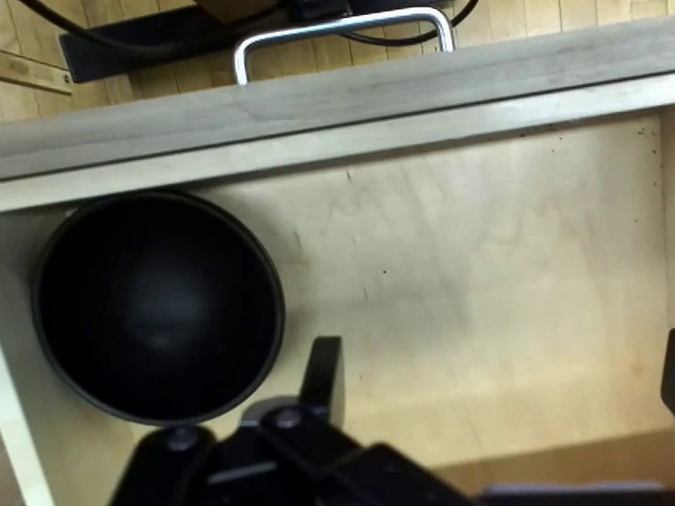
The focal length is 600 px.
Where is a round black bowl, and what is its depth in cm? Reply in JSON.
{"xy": [161, 304], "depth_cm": 34.2}
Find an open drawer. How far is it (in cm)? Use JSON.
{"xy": [501, 287], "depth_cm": 36.1}
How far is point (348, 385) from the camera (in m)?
0.373
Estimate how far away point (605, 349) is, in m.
0.373
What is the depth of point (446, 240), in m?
0.352
